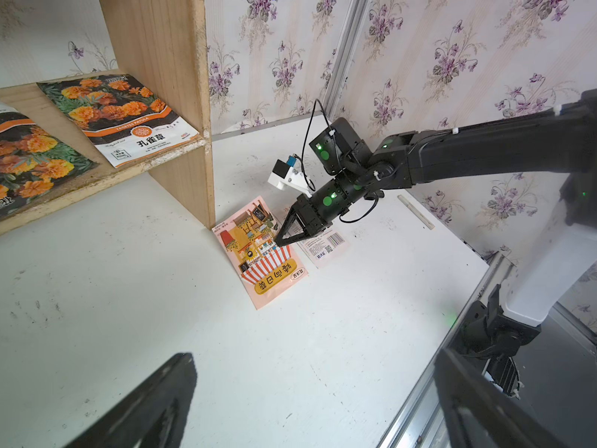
**Question:** Checking: how far is the spot at (19, 32) from my camera right now? Use a full sentence.
**Answer:** The spot at (19, 32) is at a depth of 0.409 meters.

**Question:** The spot at (374, 430) or the spot at (569, 231): which one is farther away from the camera? Use a full sentence.
**Answer:** Of the spot at (374, 430) and the spot at (569, 231), the camera is farther from the spot at (374, 430).

**Question:** What's the camera depth reading for the spot at (382, 370)? Use a full sentence.
**Answer:** From where the picture was taken, the spot at (382, 370) is about 0.442 meters away.

**Question:** Any idea how far the spot at (19, 32) is from the spot at (382, 370)? Use a full sentence.
**Answer:** The distance from the spot at (19, 32) to the spot at (382, 370) is 0.775 meters.

**Question:** From the camera, how far is the spot at (243, 315)? Use a full sentence.
**Answer:** Measured from the camera, the spot at (243, 315) is 0.449 meters away.

